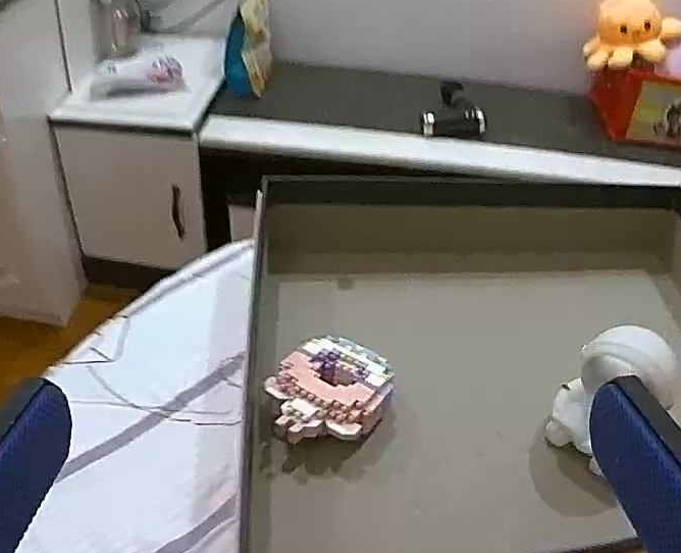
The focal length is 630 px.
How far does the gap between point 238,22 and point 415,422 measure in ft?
3.312

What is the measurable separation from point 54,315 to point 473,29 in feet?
3.579

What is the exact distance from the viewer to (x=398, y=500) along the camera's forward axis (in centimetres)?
27.6

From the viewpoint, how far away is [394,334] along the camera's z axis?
353 mm

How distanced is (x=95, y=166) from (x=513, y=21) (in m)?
0.924

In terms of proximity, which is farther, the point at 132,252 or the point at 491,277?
the point at 132,252

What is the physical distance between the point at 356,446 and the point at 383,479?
0.022 m

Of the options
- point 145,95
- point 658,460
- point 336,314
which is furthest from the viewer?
point 145,95

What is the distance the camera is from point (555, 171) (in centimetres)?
106.7

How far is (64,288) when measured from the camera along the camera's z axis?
125.6 cm

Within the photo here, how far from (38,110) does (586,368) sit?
107.5cm

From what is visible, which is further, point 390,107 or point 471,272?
point 390,107

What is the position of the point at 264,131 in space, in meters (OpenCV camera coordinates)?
(-0.138, -0.263, 1.116)

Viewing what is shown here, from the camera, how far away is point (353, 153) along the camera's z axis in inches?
42.18

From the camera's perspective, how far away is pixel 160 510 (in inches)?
10.43

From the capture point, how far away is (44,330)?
124.7 centimetres

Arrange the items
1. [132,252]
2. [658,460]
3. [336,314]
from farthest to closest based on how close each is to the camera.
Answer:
[132,252], [336,314], [658,460]

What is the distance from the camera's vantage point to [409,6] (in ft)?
4.088

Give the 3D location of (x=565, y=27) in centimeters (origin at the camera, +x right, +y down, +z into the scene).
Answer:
(49.7, -53.2, 123.4)

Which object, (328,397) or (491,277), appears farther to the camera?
(491,277)

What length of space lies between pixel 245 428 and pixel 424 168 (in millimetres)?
888

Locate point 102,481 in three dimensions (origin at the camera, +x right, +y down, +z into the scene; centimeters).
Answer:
(-11.0, 9.9, 27.1)

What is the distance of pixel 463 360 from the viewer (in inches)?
13.37
